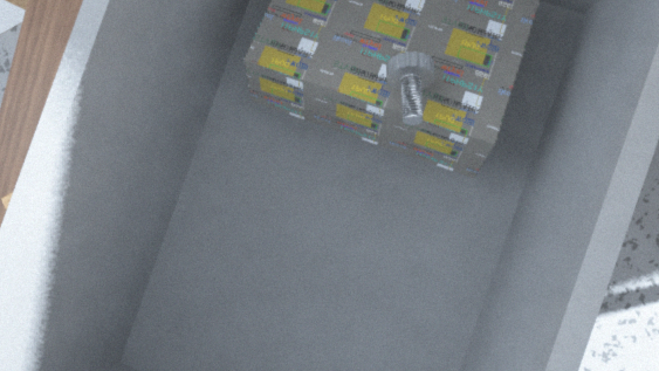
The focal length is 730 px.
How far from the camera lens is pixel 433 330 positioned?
0.53m

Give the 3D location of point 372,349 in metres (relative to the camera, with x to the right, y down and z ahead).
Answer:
(0.031, 0.117, 0.532)

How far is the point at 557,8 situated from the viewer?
0.52 meters

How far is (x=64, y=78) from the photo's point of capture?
331 mm

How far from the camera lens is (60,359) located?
0.43 metres

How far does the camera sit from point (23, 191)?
332mm

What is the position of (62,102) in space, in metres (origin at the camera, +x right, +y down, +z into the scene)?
(-0.124, -0.039, 0.331)

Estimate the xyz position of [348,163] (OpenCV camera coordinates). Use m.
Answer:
(0.014, -0.016, 0.535)

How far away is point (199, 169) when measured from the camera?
54.6 cm

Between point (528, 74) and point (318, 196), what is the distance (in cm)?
17.4

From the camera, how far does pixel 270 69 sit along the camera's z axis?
0.45m

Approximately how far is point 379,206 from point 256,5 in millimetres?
178

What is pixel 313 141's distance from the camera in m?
0.54

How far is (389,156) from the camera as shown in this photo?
53.2cm

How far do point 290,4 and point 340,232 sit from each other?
6.73 inches
